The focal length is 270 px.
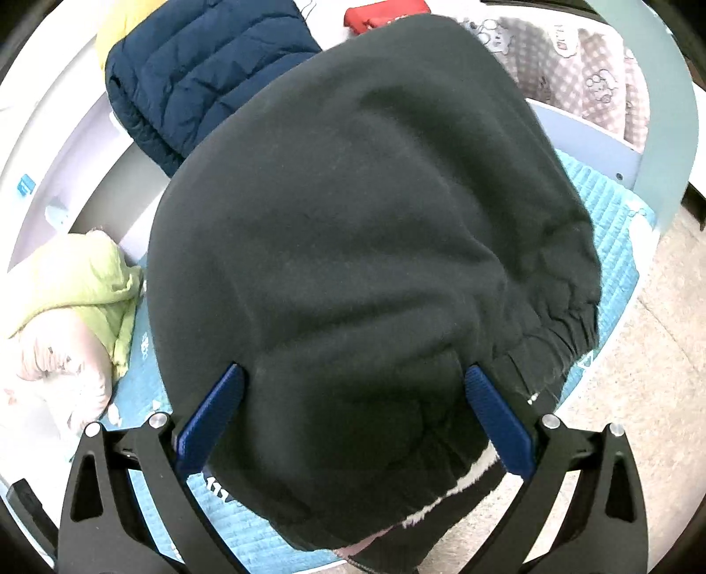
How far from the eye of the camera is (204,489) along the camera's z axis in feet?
0.647

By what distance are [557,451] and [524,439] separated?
1.2cm

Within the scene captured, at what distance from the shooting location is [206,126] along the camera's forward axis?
1.570 feet

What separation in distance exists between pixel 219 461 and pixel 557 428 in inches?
5.70

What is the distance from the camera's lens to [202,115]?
45.2 centimetres

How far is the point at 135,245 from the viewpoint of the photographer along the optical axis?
2.489ft

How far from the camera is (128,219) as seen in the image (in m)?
0.704

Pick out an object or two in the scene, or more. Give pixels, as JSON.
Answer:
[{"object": "black garment", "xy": [362, 221]}]

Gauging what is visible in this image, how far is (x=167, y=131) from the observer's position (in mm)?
427

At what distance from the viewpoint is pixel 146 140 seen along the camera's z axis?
1.310ft

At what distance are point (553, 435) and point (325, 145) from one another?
0.428 feet

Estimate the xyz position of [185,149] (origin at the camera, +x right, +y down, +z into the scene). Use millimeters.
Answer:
(-392, -325, 483)

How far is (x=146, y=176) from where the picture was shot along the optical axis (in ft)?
2.180

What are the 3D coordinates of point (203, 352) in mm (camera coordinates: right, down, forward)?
(-68, 29, 107)
